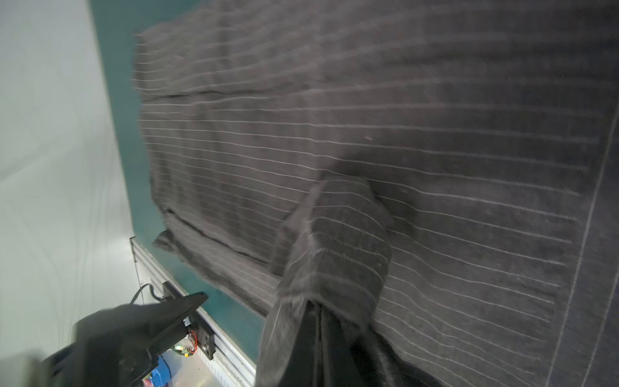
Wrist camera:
How big is the depth gap between the spot at (214, 202) and the spot at (80, 360)? In centimeters, please. Return JSON. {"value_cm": 15.2}
Between the spot at (151, 168) and the spot at (58, 302), what's closest to the camera? Return JSON. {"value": "spot at (151, 168)"}
Quick one: depth of the spot at (63, 274)? In centimeters, please. Return JSON. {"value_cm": 53.9}
Where along the depth axis is the spot at (440, 219), counting from the camera? In centimeters, please. Return JSON. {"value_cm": 14.6}
How much distance lies between the spot at (80, 360) and the spot at (63, 274), point to point? In centimeters, please. Return JSON. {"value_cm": 60.5}
